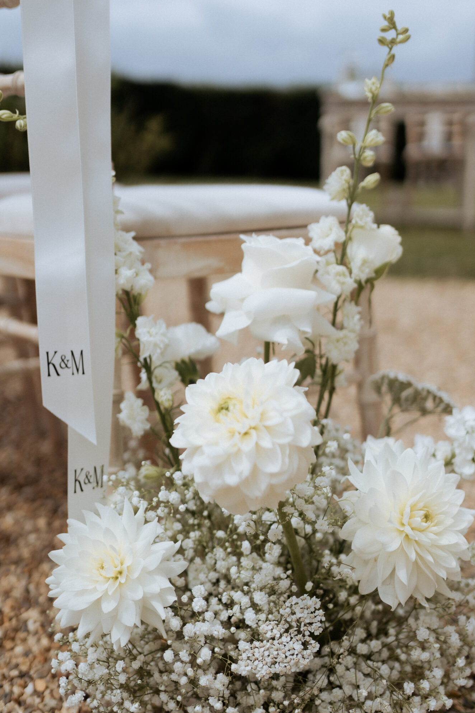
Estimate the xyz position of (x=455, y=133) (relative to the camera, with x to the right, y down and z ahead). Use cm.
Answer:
(193, -197, 662)

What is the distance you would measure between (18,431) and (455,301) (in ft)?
8.88

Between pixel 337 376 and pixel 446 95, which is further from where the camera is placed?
pixel 446 95

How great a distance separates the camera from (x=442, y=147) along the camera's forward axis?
22.6 ft

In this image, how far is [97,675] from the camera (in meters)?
0.92

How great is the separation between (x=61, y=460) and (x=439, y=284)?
3.15 meters

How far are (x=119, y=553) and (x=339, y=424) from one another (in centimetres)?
162

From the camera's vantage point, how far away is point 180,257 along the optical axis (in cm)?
127

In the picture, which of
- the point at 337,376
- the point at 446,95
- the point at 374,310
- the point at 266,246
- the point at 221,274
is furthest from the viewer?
the point at 446,95

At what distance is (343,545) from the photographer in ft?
3.50

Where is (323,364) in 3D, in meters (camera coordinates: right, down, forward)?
(0.15, 0.01, 1.29)

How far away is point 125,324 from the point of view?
4.84 ft

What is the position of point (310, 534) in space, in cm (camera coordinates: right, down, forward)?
(10, 24, 101)

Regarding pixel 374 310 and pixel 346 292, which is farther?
pixel 374 310

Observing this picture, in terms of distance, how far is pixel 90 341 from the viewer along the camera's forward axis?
39.3 inches

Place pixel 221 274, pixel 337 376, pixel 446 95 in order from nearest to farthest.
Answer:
pixel 337 376
pixel 221 274
pixel 446 95

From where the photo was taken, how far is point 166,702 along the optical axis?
0.93 metres

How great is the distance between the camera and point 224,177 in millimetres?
11942

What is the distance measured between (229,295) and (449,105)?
19.2 feet

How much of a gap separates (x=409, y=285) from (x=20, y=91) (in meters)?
3.76

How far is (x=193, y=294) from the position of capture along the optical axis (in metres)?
1.91

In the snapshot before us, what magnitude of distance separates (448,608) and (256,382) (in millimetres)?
468

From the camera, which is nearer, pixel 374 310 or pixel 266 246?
pixel 266 246
